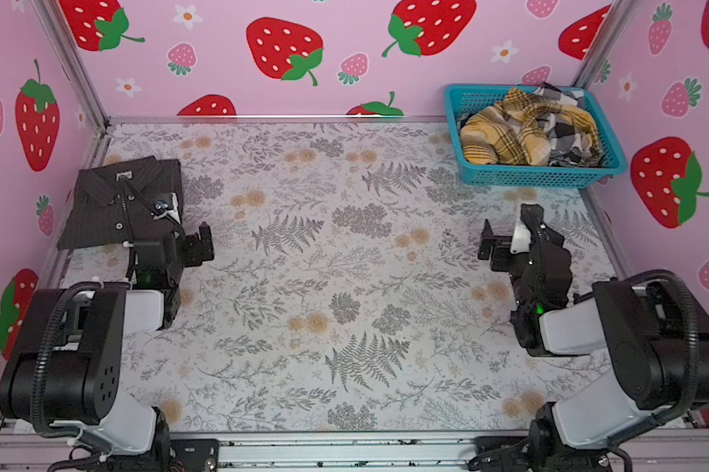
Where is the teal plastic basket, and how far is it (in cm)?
(478, 175), 105.5 cm
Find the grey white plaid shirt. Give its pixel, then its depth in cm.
(568, 146), 101.5 cm
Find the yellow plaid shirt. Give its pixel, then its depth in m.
(507, 132), 1.056 m
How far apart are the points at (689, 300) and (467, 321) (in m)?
0.430
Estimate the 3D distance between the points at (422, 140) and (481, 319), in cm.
45.7
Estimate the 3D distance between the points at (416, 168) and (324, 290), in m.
0.381
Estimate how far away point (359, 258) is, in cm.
98.7
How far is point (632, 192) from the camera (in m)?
1.002
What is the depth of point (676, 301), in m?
0.516
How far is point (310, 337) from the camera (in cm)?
88.6
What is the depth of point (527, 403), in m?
0.814
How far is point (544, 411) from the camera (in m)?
0.688
